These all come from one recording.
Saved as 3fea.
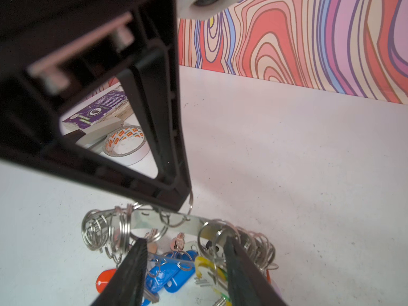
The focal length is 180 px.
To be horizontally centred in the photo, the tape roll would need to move right.
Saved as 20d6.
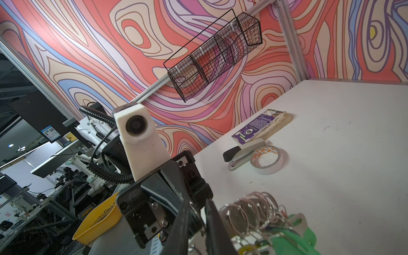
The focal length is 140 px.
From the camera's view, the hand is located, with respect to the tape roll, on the left.
